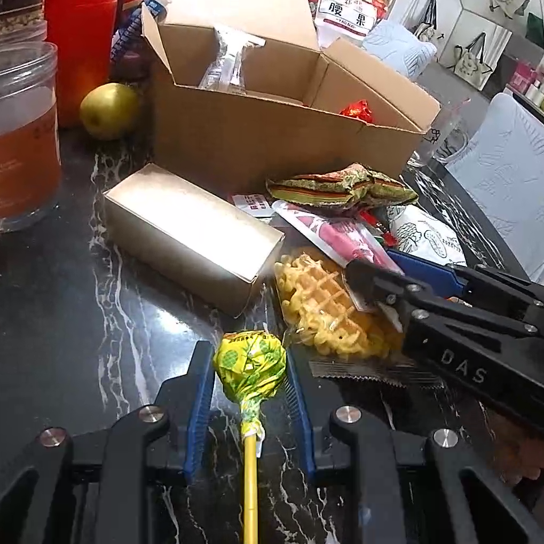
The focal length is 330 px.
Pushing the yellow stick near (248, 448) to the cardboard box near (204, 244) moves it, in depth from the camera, farther
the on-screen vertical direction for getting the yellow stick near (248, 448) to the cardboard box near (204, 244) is up
